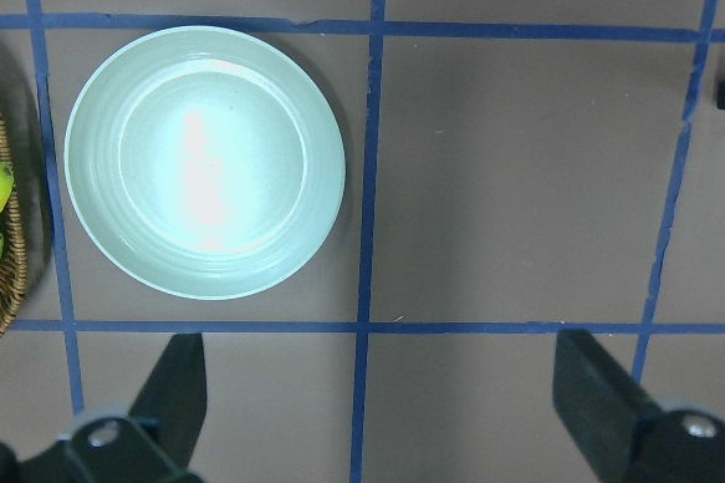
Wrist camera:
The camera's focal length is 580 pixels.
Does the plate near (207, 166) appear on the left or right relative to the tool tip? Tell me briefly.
Looks like left.
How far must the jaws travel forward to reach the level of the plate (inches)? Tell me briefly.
10.8 inches forward.
